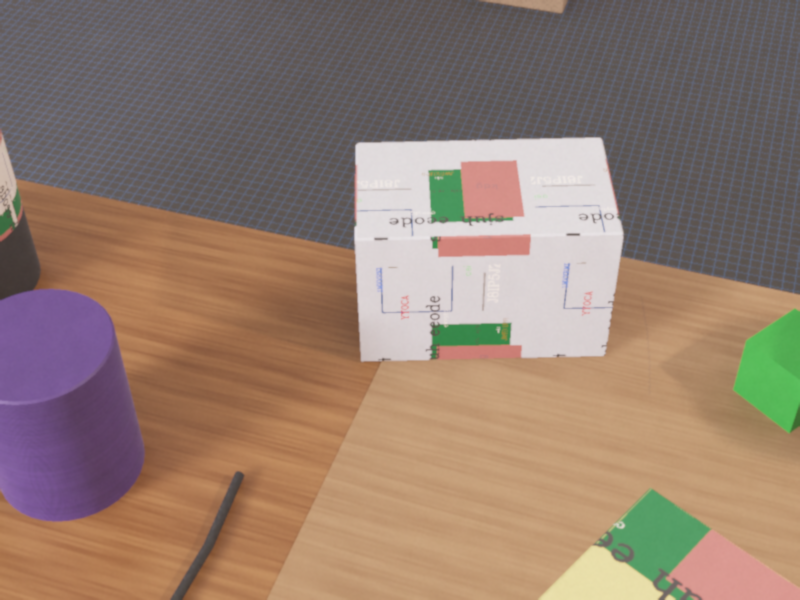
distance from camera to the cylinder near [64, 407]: 457 mm
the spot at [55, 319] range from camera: 479 mm
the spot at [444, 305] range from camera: 536 mm
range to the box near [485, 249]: 514 mm
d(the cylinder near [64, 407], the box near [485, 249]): 181 mm
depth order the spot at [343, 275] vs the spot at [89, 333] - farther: the spot at [343, 275]
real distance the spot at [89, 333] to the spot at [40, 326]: 20 mm
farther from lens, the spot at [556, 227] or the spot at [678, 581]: the spot at [556, 227]
